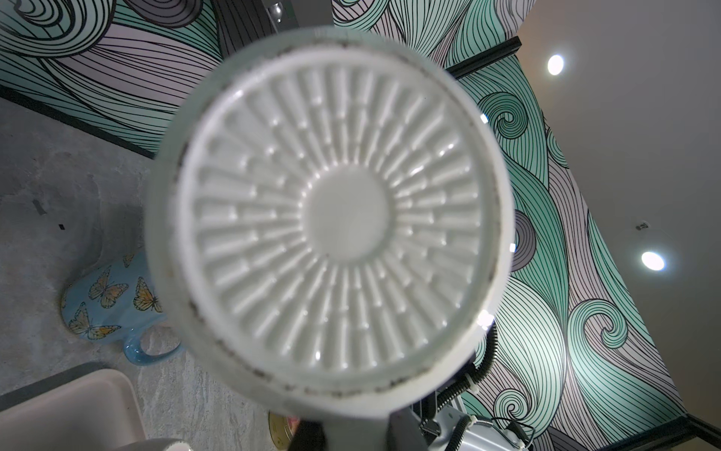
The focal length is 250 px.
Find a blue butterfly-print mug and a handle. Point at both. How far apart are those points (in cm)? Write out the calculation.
Blue butterfly-print mug: pixel (111, 306), depth ~ 27.2 cm
Handle: pixel (133, 351), depth ~ 30.8 cm
Gap in the image plane ~ 6.2 cm
Depth gap = 30.8 - 27.2 = 3.6 cm
Total distance = sqrt(gap in the image plane**2 + depth gap**2) = sqrt(6.2**2 + 3.6**2) = 7.2 cm
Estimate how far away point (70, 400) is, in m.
0.255
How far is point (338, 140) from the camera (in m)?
0.070
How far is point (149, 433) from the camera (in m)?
0.315
